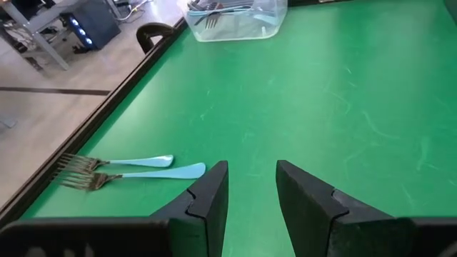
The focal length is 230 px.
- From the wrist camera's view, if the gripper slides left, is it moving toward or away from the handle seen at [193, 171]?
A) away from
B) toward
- B) toward
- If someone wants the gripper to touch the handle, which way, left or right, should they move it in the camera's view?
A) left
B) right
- A) left
